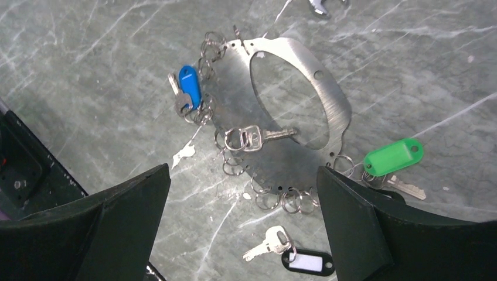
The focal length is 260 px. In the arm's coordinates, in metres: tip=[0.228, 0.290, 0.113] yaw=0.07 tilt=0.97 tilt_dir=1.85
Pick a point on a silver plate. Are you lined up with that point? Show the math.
Silver plate: pixel (282, 166)
Spot straight below the gripper: (278, 165)
Gap right in the image: about 0.004 m
Gap up in the image: about -0.001 m
Image right, in the arm's axes = (cos(yaw), sin(yaw)) = (cos(0.07), sin(0.07)) = (0.998, 0.070)
Image up, in the arm's axes = (-sin(yaw), cos(yaw)) = (-0.070, 0.998)
Move = gap right * image right + gap up * image up = 0.004 * (0.998, 0.070) + (-0.001) * (-0.070, 0.998) = (0.004, -0.001) m
New position = tip + move = (0.228, 0.290) + (0.004, -0.001) = (0.232, 0.289) m
Distance to move = sqrt(0.004^2 + (-0.001)^2) = 0.004 m
Lined up (within 0.02 m)? 0.004 < 0.02, so yes
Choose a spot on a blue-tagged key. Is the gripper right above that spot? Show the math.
Blue-tagged key: pixel (189, 78)
Spot straight below the gripper: (278, 165)
Gap right in the image: about -0.095 m
Gap up in the image: about 0.092 m
Image right, in the arm's axes = (cos(yaw), sin(yaw)) = (cos(0.07), sin(0.07)) = (0.998, 0.070)
Image up, in the arm's axes = (-sin(yaw), cos(yaw)) = (-0.070, 0.998)
Move = gap right * image right + gap up * image up = -0.095 * (0.998, 0.070) + 0.092 * (-0.070, 0.998) = (-0.101, 0.085) m
New position = tip + move = (0.228, 0.290) + (-0.101, 0.085) = (0.127, 0.375) m
Distance to move = sqrt((-0.101)^2 + 0.085^2) = 0.132 m
Lined up (within 0.02 m)? 0.132 >= 0.02, so no
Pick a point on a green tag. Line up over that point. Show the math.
Green tag: pixel (401, 154)
Spot straight below the gripper: (278, 165)
Gap right in the image: about 0.106 m
Gap up in the image: about 0.010 m
Image right, in the arm's axes = (cos(yaw), sin(yaw)) = (cos(0.07), sin(0.07)) = (0.998, 0.070)
Image up, in the arm's axes = (-sin(yaw), cos(yaw)) = (-0.070, 0.998)
Move = gap right * image right + gap up * image up = 0.106 * (0.998, 0.070) + 0.010 * (-0.070, 0.998) = (0.105, 0.017) m
New position = tip + move = (0.228, 0.290) + (0.105, 0.017) = (0.333, 0.307) m
Distance to move = sqrt(0.105^2 + 0.017^2) = 0.106 m
Lined up before moving (within 0.02 m)? 0.106 >= 0.02, so no
